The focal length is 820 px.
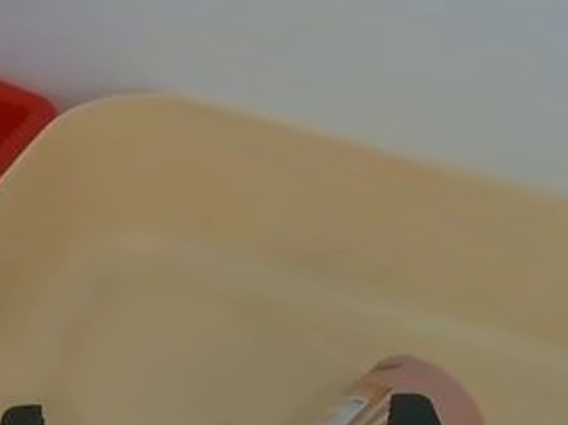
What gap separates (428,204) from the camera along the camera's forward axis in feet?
1.109

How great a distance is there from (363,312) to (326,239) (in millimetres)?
37

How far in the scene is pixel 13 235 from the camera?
27.9 centimetres

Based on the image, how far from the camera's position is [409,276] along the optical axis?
0.356 m

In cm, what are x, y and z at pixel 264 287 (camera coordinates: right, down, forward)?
(-0.9, 3.3, 35.8)

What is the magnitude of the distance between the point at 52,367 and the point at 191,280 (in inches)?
2.96

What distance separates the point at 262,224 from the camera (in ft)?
1.158

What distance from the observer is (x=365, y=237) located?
349 mm

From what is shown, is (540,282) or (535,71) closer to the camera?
(535,71)

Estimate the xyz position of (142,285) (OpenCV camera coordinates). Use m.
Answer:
(-0.061, 0.031, 0.341)

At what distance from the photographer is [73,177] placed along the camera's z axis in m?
0.317

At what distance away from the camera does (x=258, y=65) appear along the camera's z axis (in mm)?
326

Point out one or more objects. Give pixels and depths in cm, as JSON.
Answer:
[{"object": "cream tub", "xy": [181, 268], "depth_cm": 35.4}]

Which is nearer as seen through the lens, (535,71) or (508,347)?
(535,71)

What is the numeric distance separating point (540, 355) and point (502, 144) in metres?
0.097

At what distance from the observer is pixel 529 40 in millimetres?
301

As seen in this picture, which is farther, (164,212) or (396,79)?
(164,212)

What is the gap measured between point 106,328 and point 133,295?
0.021 metres
